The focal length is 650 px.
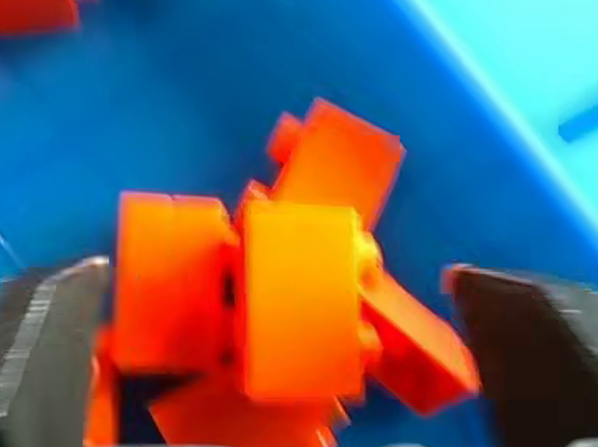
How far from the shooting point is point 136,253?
118mm

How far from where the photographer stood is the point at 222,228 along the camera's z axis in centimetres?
12.2

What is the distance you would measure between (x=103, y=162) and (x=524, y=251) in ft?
0.305

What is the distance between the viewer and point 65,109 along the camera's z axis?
0.466 feet

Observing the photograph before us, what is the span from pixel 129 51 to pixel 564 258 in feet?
0.348

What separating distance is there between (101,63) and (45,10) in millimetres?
16

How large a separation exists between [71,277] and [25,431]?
0.031m

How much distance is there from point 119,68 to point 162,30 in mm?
14

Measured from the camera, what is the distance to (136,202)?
121 millimetres

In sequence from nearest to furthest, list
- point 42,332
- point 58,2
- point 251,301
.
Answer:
point 42,332 → point 251,301 → point 58,2

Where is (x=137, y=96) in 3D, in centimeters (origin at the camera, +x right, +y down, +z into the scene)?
(-3.7, -2.9, 14.7)

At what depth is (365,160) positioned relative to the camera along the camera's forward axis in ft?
0.437

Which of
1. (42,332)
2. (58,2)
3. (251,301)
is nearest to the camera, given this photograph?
(42,332)

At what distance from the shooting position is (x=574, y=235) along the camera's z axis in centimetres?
14.4

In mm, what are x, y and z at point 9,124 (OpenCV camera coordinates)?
(-63, -22, 138)

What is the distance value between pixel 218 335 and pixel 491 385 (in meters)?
0.047

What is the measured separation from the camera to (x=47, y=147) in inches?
5.47

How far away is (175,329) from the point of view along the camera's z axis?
11.6 cm

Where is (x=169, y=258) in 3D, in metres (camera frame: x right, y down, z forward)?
(-0.024, 0.006, 0.118)

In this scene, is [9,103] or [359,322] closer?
[359,322]

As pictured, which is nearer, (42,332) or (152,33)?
(42,332)

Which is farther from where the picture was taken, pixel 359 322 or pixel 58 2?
pixel 58 2

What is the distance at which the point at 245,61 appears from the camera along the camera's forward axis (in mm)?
153
